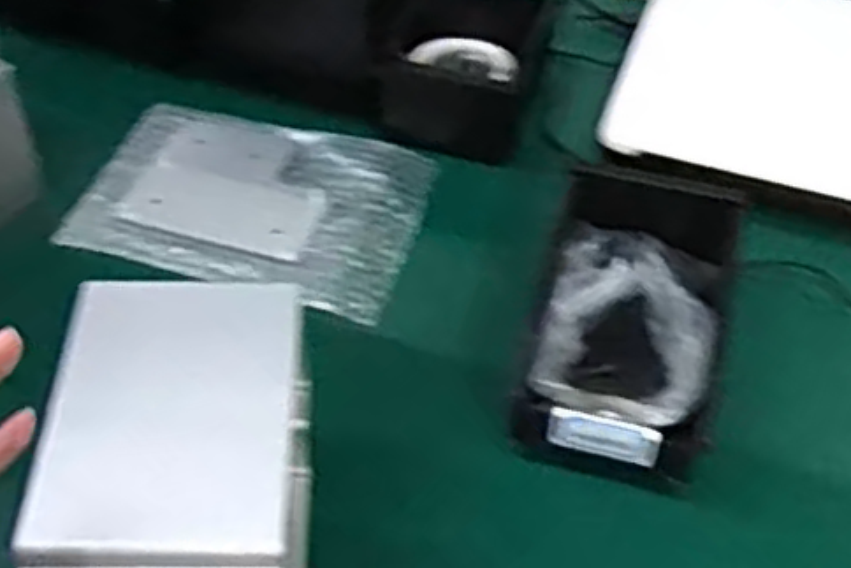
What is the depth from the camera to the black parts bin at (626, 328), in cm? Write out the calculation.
Edge pixels: (669, 177), (595, 474)
True size parallel to the image plane ≈ 17.6 cm
Size in pixels = sqrt((669 - 595)^2 + (474 - 177)^2) = 306 px
Focal length ≈ 1080 px
Depth = focal length * true size / size in pixels = 1080 * 17.6 / 306 = 62.1 cm
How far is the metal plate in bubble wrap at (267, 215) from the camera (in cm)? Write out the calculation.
Edge pixels: (102, 166), (411, 249)
True size parallel to the image plane ≈ 22.2 cm
Size in pixels = sqrt((411 - 102)^2 + (249 - 166)^2) = 320 px
Depth = focal length * true size / size in pixels = 1080 * 22.2 / 320 = 74.9 cm
